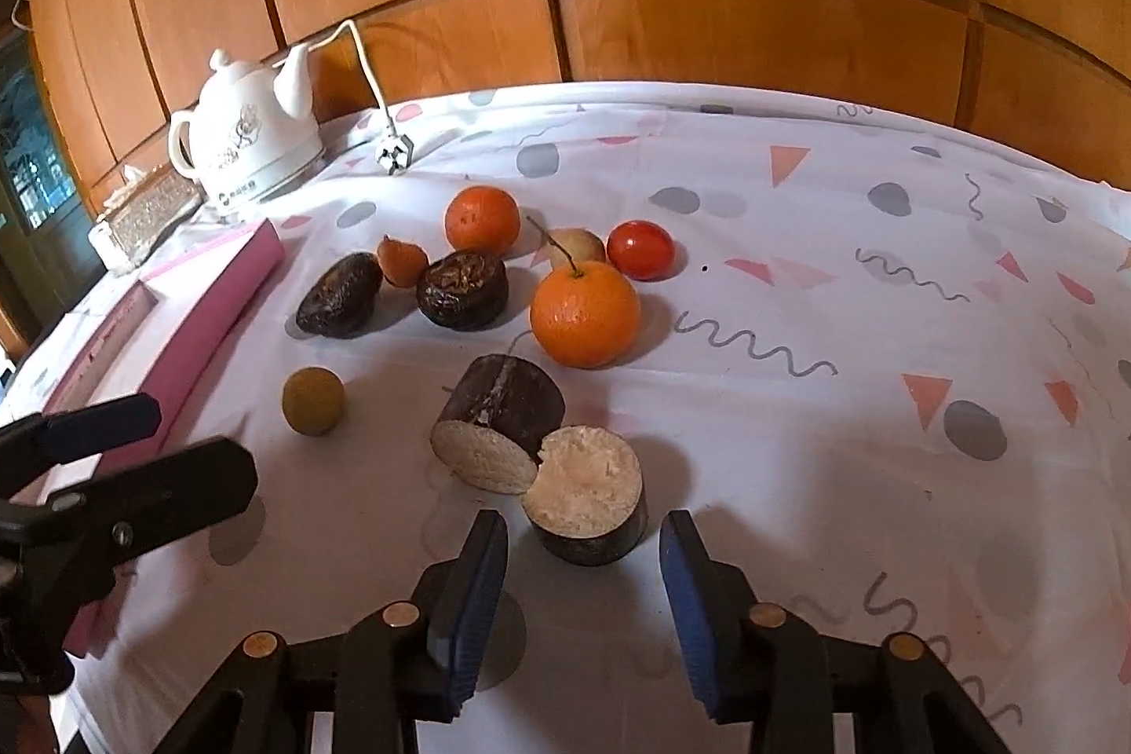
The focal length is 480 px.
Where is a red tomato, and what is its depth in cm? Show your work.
Location: (638, 247)
Edge pixels: (607, 250), (675, 250)
Size in the image = 675 - 607 = 68 px
True size ~ 3.0 cm
Depth = focal length * true size / size in the image = 480 * 3.0 / 68 = 21.2 cm
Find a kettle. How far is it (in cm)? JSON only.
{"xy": [249, 133], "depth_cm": 34.5}
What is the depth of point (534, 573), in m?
0.126
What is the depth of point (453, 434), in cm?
13.0
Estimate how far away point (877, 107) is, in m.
0.321
